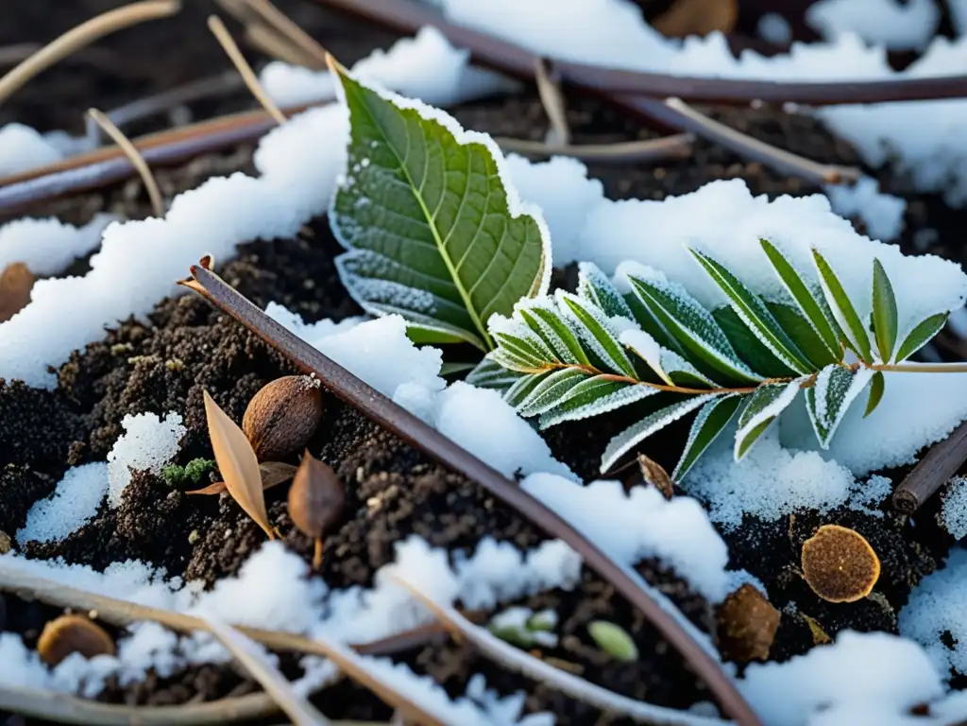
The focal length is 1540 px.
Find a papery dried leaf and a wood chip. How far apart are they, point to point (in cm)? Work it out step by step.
Papery dried leaf: pixel (237, 465), depth ≈ 29.5 cm
Wood chip: pixel (747, 626), depth ≈ 28.9 cm
Gap in the image plane ≈ 10.1 cm
Depth gap = 29.5 − 28.9 = 0.6 cm
Total distance = √(gap in the image plane² + depth gap²) = √(10.1² + 0.6²) = 10.1 cm
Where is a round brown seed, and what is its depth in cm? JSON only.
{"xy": [282, 416], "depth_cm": 30.9}
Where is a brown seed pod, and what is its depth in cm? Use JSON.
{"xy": [315, 499], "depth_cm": 28.8}
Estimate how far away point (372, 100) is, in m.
0.341
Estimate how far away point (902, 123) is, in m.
0.424
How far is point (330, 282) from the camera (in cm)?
36.4
